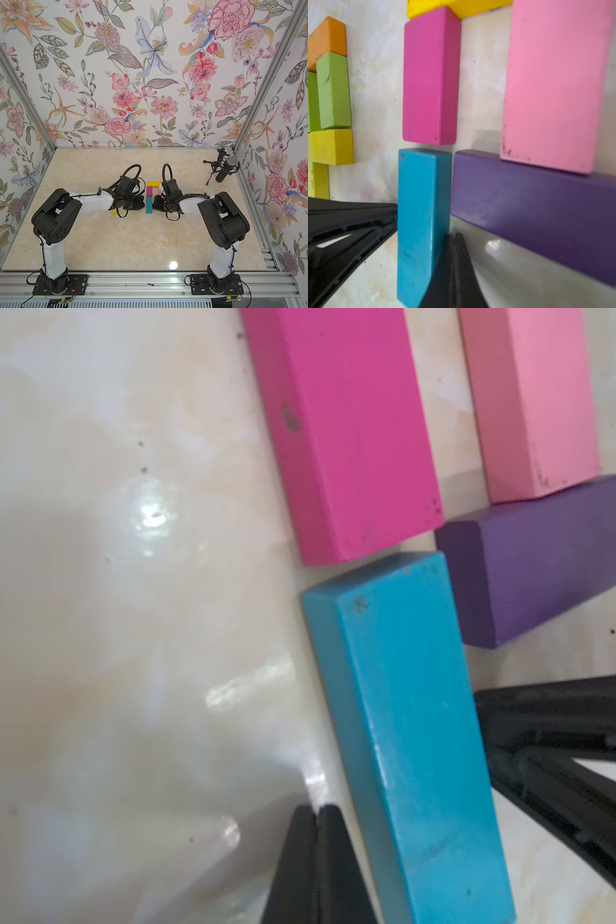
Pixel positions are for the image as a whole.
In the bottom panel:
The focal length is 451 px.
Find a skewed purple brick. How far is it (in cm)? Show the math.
Pixel: (538, 561)
Edges: (526, 500), (560, 614)
Size in the image = sqrt((560 - 526)^2 + (614 - 500)^2) = 119 px
Real size: about 2.9 cm
Depth = focal length * real size / size in the image = 451 * 2.9 / 119 = 11.0 cm
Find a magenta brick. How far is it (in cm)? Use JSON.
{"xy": [337, 381], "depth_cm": 8.1}
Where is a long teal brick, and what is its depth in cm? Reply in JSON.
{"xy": [407, 756], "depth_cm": 8.8}
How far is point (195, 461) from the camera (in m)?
0.084
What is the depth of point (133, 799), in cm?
8.0
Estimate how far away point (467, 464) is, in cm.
11.7
